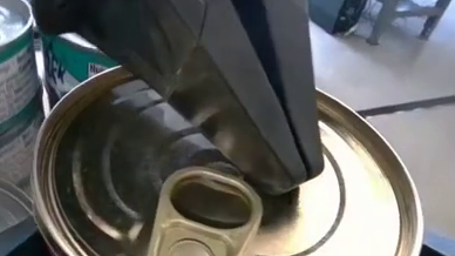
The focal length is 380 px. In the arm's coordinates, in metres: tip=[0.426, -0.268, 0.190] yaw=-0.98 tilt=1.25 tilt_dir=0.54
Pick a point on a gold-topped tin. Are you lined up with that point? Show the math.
Gold-topped tin: pixel (219, 223)
Spot straight below the gripper: (220, 230)
Error right in the image ≈ -0.006 m
Error up in the image ≈ -0.018 m
Image right, in the arm's axes = (cos(yaw), sin(yaw)) = (cos(-0.98), sin(-0.98)) = (0.557, -0.830)
Image up, in the arm's axes = (-sin(yaw), cos(yaw)) = (0.830, 0.557)
Move = error right · image right + error up · image up = -0.006 · (0.557, -0.830) + (-0.018) · (0.830, 0.557) = (-0.018, -0.005) m
Target = tip + move = (0.426, -0.268) + (-0.018, -0.005) = (0.408, -0.273) m
Distance to move = √((-0.018)² + (-0.005)²) = 0.019 m
Lined up (within 0.02 m)? 0.019 < 0.02, so yes
